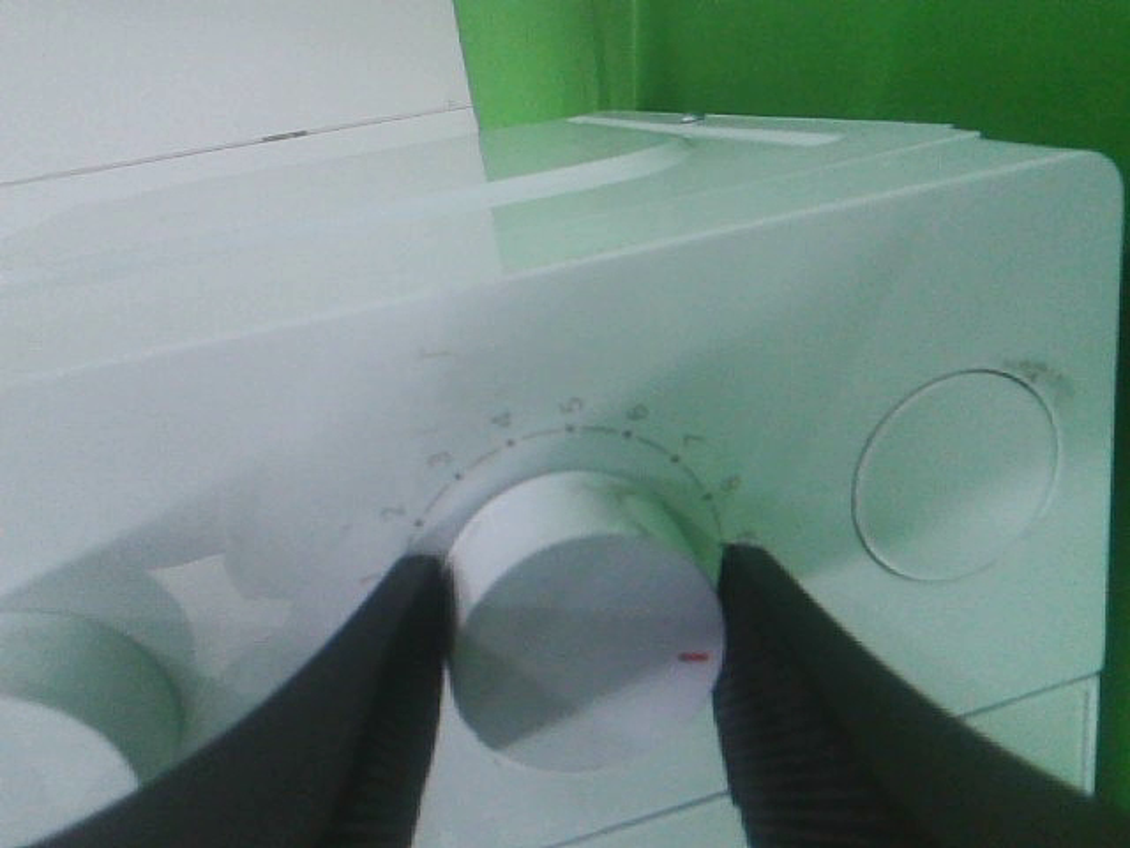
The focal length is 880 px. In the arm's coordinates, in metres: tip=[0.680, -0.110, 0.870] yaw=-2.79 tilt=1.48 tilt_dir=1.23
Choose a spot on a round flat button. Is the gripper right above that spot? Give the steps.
Round flat button: pixel (954, 476)
Going straight down, the gripper lands at: (566, 622)
Error right in the picture ~ -0.014 m (measured in the arm's xy plane; from this camera angle, the point appears right of the landing spot)
Error up in the picture ~ -0.002 m
Picture right, in the arm's axes = (cos(yaw), sin(yaw)) = (cos(-2.79), sin(-2.79)) = (-0.939, -0.344)
Picture up, in the arm's axes = (-sin(yaw), cos(yaw)) = (0.344, -0.939)
Move = error right * picture right + error up * picture up = -0.014 * (-0.939, -0.344) + (-0.002) * (0.344, -0.939) = (0.012, 0.007) m
Goal = tip + move = (0.680, -0.110) + (0.012, 0.007) = (0.692, -0.103) m
Length of the move = sqrt(0.012**2 + 0.007**2) = 0.014 m
Lined up (within 0.02 m)? 0.014 < 0.02, so yes
